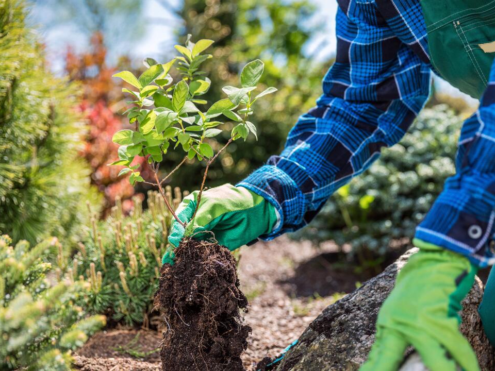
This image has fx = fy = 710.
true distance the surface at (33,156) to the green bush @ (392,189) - 84.0 centimetres
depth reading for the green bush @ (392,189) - 178.6 centimetres
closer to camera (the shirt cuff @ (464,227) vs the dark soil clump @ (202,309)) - The shirt cuff
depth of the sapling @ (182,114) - 96.8 centimetres
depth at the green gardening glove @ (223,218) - 105.5 centimetres
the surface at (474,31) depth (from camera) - 106.4 centimetres
